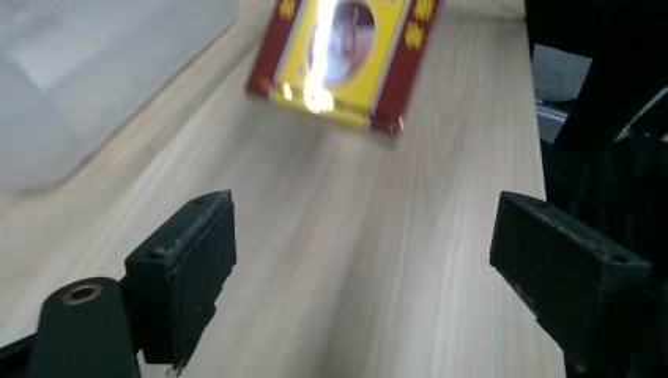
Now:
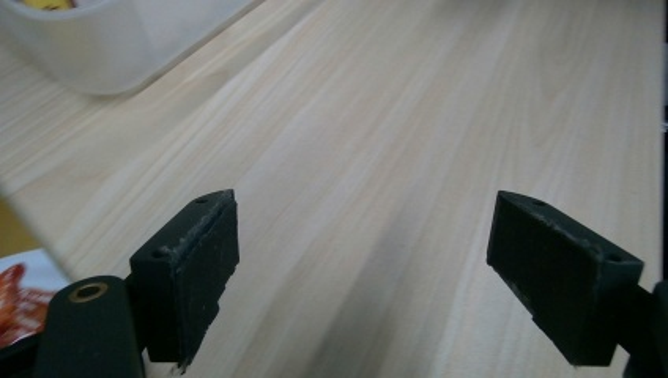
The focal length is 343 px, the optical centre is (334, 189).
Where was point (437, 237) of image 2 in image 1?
[365, 266]
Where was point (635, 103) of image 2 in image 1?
[515, 119]
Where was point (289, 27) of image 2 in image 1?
[209, 94]
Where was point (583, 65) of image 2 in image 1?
[471, 92]
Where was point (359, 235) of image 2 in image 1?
[296, 278]
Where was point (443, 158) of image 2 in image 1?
[362, 193]
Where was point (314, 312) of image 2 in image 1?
[263, 358]
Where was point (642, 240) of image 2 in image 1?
hidden
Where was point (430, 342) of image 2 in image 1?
[370, 362]
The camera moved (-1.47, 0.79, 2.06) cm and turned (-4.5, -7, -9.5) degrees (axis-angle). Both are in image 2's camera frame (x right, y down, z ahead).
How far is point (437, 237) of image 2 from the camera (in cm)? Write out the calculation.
In image 1: (365, 266)
Lens distortion: small
With the camera's turn undone = (365, 266) rotated by (4.5, 7, 9.5) degrees = (396, 247)
Parallax in x = 396 - 437 = -41 px
Pixels from centre = 396 - 334 = 62 px
Depth = (focal length * move right - pixels from centre * move ahead) / parallax = (343 * (-1.47) - 62 * 2.06) / (-41) = (-504.21 - 127.72) / (-41) = -631.93 / (-41) = 15.4 cm
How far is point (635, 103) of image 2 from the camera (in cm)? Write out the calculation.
In image 1: (515, 119)
Lens distortion: small
With the camera's turn undone = (515, 119) rotated by (4.5, 7, 9.5) degrees = (589, 122)
Parallax in x = 589 - 635 = -46 px
Pixels from centre = 589 - 334 = 255 px
Depth = (focal length * move right - pixels from centre * move ahead) / parallax = (343 * (-1.47) - 255 * 2.06) / (-46) = (-504.21 - 525.3) / (-46) = -1029.51 / (-46) = 22.4 cm
